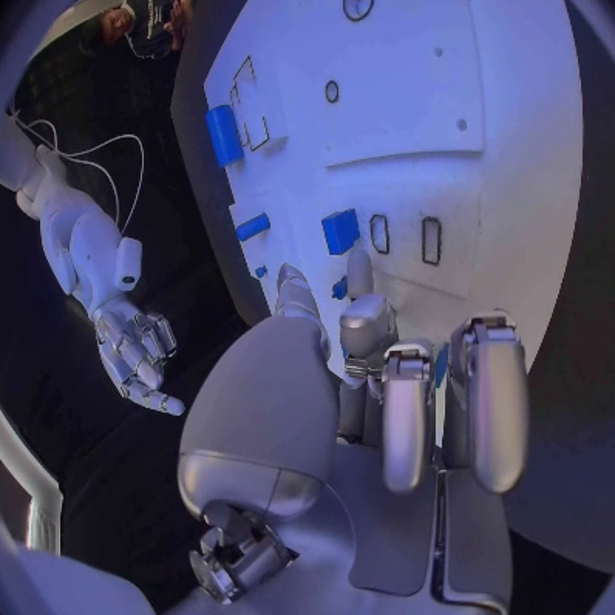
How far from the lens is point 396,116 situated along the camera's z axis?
93 millimetres

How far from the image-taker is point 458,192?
0.089m

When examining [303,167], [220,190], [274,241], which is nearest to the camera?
[303,167]

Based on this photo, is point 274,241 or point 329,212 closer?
point 329,212

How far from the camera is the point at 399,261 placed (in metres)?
0.138

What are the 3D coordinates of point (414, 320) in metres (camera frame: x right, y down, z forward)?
(0.087, 0.008, 0.157)

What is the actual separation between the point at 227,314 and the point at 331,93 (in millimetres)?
924

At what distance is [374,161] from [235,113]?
185 millimetres

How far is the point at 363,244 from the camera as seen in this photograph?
15.9cm

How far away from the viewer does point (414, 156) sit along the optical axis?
4.02 inches

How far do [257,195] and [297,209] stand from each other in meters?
0.075

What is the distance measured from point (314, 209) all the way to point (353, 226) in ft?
0.171

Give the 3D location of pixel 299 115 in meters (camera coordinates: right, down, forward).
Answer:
(-0.010, -0.129, 0.150)

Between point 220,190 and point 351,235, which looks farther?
point 220,190

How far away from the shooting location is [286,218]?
8.87 inches

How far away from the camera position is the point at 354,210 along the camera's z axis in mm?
150

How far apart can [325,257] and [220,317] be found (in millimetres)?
836

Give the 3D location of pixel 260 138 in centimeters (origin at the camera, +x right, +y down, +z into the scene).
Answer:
(-4.5, -12.4, 17.0)

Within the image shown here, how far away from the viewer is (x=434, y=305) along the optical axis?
135 millimetres

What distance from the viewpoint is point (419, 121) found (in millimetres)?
85

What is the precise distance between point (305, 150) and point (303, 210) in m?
0.049

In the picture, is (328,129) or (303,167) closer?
(328,129)

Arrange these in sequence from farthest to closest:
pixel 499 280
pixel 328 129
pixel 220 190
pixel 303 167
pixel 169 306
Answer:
pixel 169 306 > pixel 220 190 > pixel 303 167 > pixel 328 129 > pixel 499 280
